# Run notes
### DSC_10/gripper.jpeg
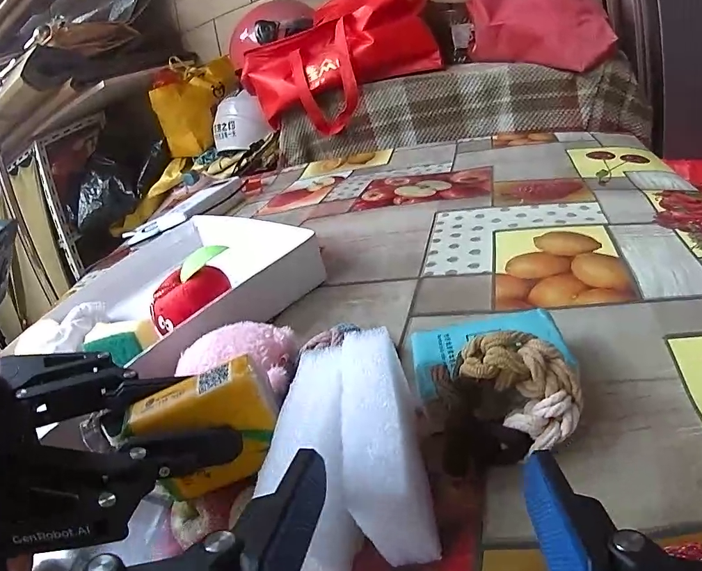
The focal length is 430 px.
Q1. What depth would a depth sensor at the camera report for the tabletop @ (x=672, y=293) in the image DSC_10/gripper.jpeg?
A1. 22.2 centimetres

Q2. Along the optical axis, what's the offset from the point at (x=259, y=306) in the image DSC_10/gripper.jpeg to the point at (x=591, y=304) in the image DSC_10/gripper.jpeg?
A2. -7.3 centimetres

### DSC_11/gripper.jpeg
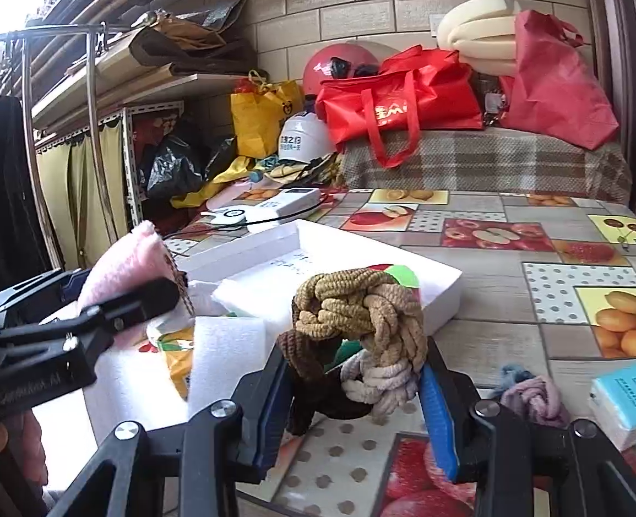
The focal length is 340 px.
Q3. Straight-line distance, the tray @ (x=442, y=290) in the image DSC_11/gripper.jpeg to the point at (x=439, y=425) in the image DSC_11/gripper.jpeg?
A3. 19.7 centimetres

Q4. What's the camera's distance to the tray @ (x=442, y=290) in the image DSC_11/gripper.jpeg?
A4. 25.8 centimetres

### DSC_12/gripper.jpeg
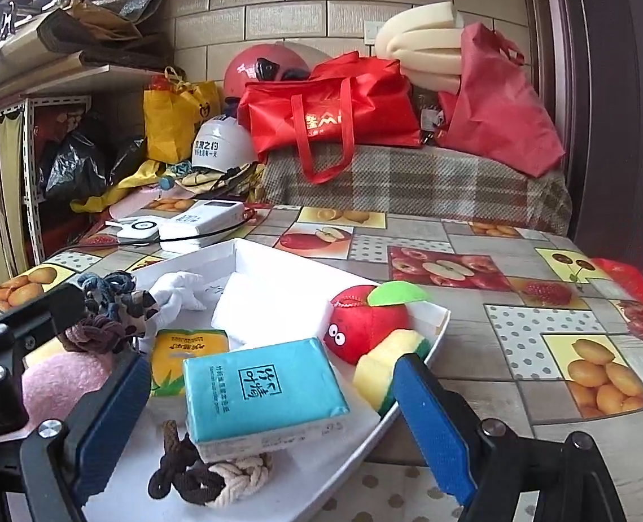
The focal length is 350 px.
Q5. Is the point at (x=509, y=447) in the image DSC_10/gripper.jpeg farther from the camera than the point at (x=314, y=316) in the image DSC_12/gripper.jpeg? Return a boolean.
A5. false

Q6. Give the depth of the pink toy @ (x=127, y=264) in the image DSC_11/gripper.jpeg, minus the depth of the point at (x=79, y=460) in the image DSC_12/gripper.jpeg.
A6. 10.3 centimetres

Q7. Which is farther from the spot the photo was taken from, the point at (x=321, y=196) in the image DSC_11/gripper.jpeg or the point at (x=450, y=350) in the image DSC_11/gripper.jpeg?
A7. the point at (x=321, y=196) in the image DSC_11/gripper.jpeg

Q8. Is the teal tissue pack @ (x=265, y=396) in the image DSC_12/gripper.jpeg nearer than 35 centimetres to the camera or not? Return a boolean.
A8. true

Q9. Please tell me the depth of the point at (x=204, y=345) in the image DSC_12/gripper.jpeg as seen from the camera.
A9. 22.2 centimetres

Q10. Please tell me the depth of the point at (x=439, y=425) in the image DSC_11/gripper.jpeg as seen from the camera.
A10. 7.5 centimetres

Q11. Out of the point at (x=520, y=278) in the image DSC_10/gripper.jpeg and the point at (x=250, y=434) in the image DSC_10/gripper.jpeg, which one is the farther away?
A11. the point at (x=520, y=278) in the image DSC_10/gripper.jpeg

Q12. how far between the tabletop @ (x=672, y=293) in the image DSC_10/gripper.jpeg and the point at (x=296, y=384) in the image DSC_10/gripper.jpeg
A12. 23.8 centimetres

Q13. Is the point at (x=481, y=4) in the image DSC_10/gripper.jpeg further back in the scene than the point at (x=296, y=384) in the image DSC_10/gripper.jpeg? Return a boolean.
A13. true

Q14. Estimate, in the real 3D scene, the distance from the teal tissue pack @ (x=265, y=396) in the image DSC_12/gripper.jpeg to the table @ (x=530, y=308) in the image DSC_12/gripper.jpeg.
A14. 33.3 centimetres

